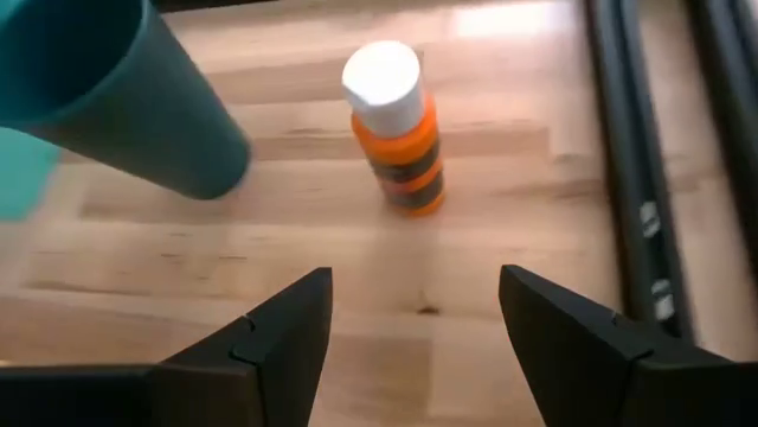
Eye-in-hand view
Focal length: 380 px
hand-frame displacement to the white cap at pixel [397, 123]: 7 millimetres left, 37 millimetres up, 43 millimetres forward
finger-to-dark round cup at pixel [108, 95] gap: 139 millimetres
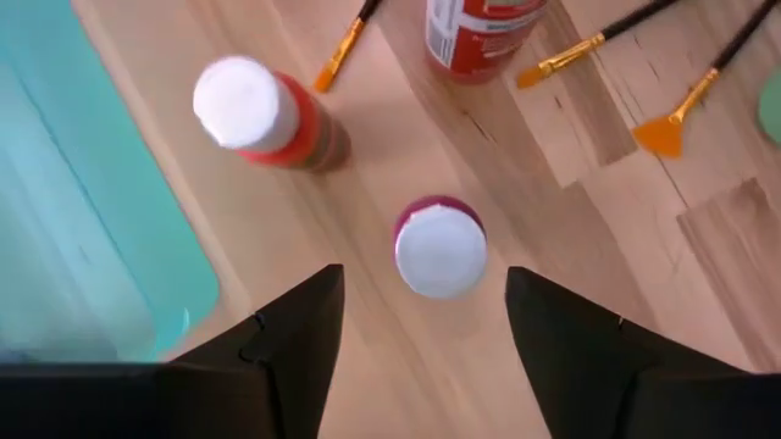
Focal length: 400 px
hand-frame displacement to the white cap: 4 millimetres right, 9 millimetres up, 9 millimetres forward
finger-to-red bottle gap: 71 millimetres
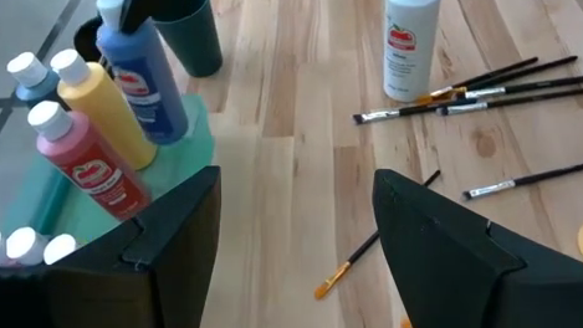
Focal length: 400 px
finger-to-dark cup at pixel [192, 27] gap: 413 millimetres
